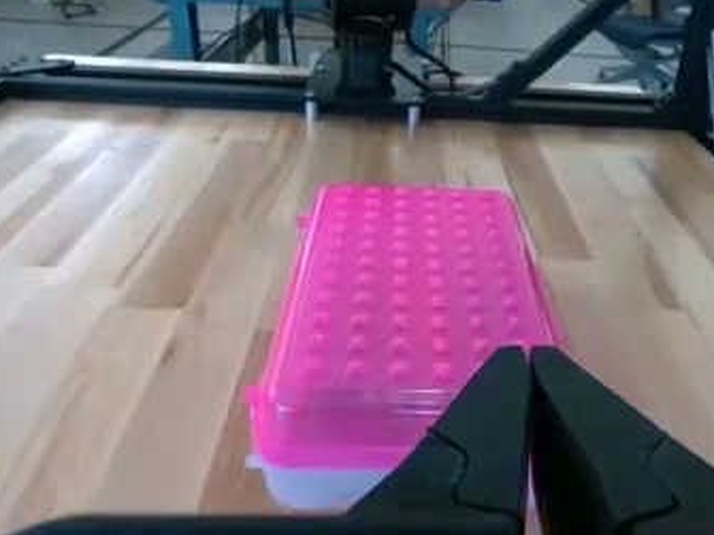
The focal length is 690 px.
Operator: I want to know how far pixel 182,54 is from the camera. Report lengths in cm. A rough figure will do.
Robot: about 185 centimeters
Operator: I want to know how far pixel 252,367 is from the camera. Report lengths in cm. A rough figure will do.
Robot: about 38 centimeters
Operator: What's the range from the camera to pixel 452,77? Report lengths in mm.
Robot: about 793 millimeters
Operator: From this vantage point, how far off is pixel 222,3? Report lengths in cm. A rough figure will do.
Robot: about 180 centimeters
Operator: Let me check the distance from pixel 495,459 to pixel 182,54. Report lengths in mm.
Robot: about 1922 millimeters
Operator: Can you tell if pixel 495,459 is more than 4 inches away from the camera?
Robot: no
